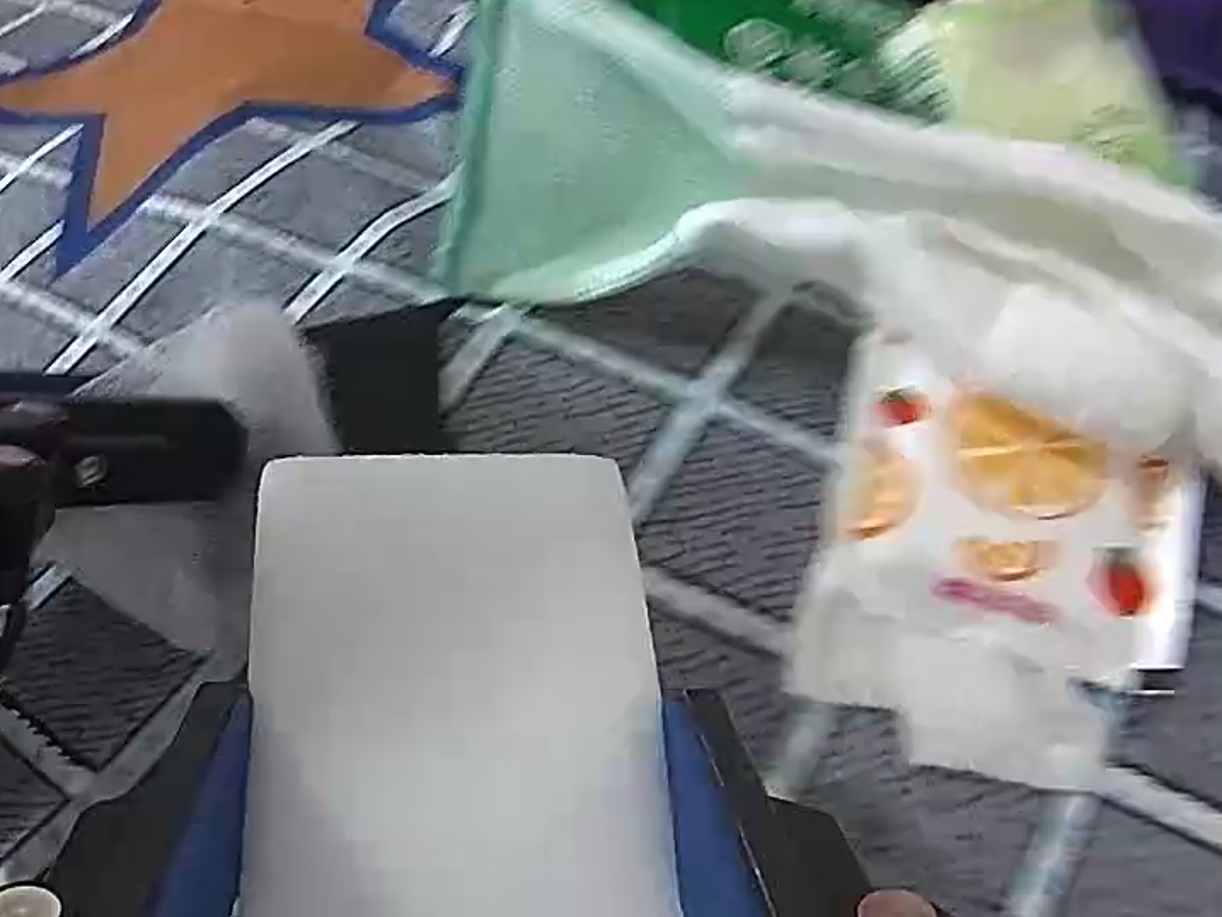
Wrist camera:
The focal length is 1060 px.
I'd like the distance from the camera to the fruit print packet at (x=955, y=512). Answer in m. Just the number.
0.149
